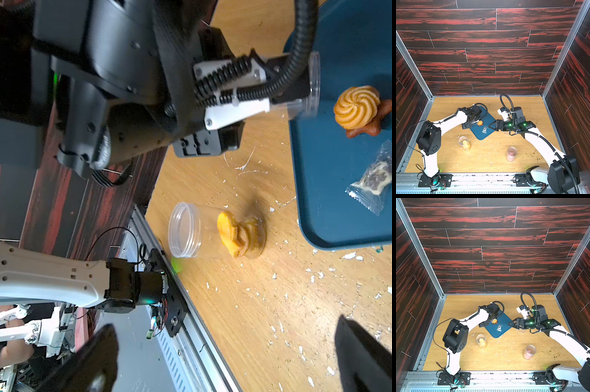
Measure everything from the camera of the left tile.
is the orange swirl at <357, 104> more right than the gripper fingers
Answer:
Yes
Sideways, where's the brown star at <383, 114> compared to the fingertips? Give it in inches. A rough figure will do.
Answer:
Right 6 inches
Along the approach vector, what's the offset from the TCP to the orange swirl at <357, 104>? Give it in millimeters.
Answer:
~186 millimeters
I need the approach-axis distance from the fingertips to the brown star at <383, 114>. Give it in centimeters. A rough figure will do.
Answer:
~19 centimeters
